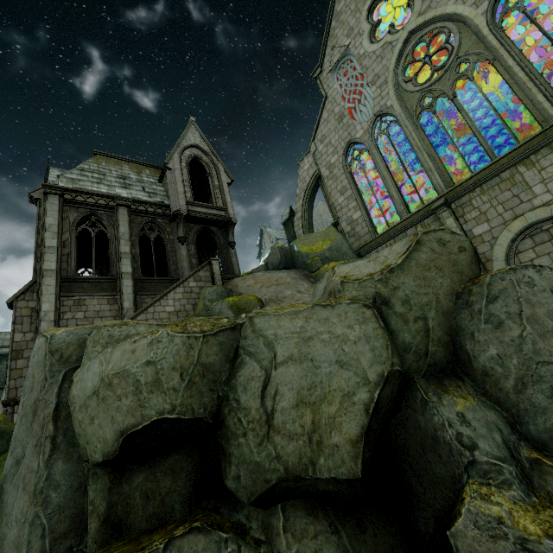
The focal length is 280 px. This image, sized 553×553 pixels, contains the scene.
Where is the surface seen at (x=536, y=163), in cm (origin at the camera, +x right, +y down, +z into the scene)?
(1009, -438, 1074)

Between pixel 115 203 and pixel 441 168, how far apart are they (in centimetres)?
1852

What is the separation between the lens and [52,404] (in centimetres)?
470

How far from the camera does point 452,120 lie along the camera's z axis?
29.1 m

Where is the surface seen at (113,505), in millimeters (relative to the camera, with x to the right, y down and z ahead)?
(-2048, 2874, 3477)

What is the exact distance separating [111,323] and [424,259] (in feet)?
21.5

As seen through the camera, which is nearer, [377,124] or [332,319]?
[332,319]

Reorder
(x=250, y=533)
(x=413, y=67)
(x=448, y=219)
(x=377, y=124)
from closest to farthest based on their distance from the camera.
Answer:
(x=250, y=533)
(x=448, y=219)
(x=377, y=124)
(x=413, y=67)

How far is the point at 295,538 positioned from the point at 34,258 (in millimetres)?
16803

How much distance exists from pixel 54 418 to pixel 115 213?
1502 cm

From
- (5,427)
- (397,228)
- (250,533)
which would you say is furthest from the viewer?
(397,228)

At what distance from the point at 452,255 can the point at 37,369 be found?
7.64 meters

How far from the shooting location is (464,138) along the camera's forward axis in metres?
32.8

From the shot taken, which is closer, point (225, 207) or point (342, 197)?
point (342, 197)

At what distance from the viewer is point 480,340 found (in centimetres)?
308

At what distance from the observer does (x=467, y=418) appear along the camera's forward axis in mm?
2834

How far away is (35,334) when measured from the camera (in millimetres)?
12188

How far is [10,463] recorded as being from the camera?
205 inches

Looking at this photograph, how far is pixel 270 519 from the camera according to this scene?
2.90 m

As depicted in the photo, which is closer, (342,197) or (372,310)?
(372,310)

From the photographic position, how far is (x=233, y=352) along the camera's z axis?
330 centimetres

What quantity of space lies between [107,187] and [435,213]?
19.3 m

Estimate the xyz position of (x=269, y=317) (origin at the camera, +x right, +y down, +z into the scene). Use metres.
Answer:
(-0.09, 0.51, 3.46)
